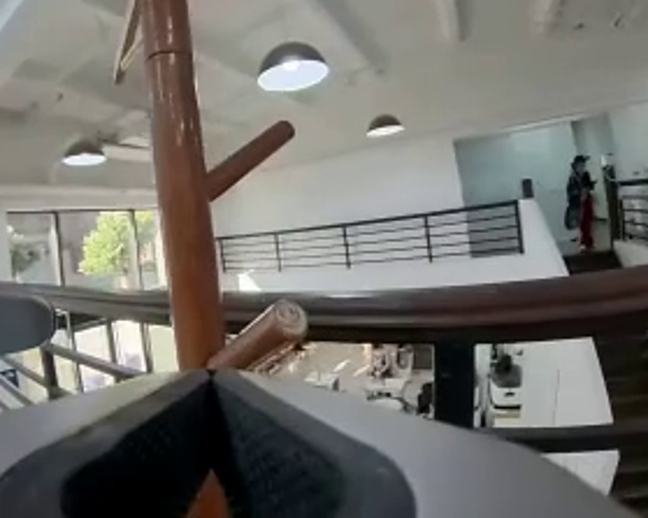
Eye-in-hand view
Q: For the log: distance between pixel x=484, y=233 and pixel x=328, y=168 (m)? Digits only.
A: 2.82
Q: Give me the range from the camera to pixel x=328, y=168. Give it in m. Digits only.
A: 6.36
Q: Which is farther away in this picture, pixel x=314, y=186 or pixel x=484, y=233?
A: pixel x=314, y=186
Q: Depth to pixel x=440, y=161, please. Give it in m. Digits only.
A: 5.74
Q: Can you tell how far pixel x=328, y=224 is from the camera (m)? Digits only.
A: 6.49
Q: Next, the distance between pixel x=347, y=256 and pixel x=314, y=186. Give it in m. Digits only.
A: 1.40
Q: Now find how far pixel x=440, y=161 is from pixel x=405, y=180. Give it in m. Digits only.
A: 0.64
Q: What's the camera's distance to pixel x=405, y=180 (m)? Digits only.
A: 5.97
